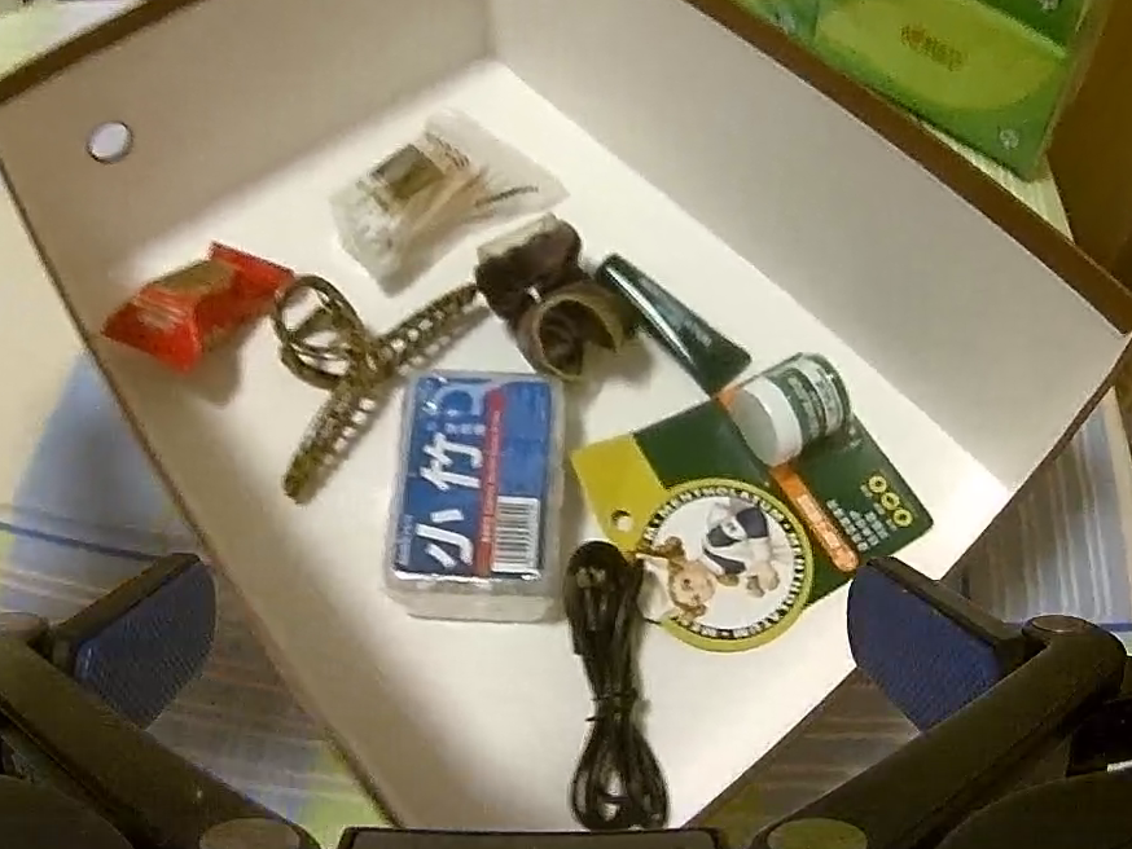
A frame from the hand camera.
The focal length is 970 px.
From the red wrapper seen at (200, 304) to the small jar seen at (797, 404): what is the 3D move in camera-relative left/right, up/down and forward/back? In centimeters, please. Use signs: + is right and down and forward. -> 22.4, 3.6, -3.1
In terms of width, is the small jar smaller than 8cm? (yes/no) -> Yes
